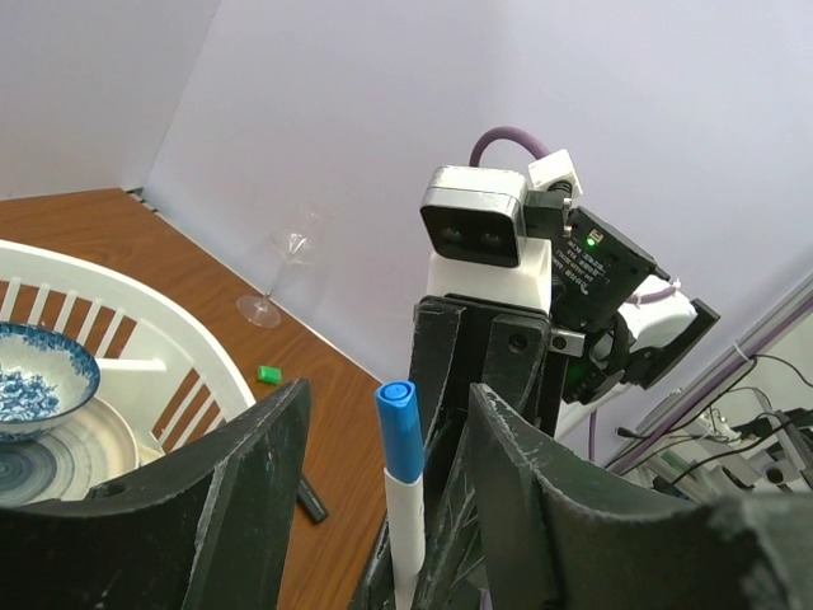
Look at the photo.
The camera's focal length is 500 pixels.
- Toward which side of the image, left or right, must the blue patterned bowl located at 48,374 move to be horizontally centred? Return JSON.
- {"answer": "right"}
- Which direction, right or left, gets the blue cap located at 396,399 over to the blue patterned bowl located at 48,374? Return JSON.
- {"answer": "left"}
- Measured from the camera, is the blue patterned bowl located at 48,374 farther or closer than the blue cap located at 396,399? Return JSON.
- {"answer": "farther"}
